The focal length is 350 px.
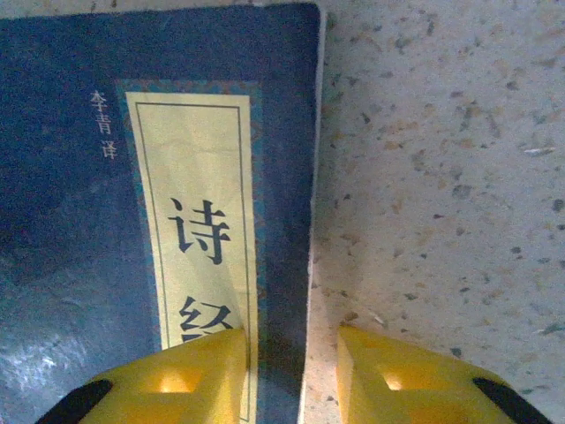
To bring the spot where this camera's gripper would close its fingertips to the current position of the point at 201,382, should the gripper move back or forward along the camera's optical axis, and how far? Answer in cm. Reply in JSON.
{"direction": "back", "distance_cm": 3.0}

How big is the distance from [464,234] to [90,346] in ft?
0.356

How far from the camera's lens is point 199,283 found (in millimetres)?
86

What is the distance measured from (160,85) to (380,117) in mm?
46

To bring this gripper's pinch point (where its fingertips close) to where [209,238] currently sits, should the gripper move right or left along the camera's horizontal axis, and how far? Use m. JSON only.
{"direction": "left", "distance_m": 0.019}

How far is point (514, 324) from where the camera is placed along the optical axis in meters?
0.075

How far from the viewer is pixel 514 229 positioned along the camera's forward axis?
6.9 centimetres

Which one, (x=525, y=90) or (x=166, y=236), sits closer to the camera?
(x=525, y=90)

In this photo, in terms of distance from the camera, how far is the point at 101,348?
10.3cm

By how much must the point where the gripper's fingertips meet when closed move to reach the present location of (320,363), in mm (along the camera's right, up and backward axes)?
(9, -6, -1)

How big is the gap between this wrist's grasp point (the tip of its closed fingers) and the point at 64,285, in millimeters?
67

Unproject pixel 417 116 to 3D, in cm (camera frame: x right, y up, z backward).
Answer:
(2.7, 2.0, -6.9)

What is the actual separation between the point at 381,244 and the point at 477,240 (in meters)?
0.019

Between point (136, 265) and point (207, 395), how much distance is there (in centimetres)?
4.3

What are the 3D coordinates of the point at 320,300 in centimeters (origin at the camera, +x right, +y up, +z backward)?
(0.9, -2.2, -8.7)

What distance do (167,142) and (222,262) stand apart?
3.0cm

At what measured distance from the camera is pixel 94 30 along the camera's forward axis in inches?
2.85

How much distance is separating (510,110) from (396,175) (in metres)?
0.023

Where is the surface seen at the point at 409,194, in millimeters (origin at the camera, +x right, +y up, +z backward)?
(27, 4, -74)

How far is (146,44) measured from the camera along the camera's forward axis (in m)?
0.070

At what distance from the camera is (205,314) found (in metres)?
0.089

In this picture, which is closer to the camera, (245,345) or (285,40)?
(285,40)

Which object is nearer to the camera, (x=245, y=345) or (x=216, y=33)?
(x=216, y=33)

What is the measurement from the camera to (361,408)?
6.4cm

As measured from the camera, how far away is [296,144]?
0.071 m
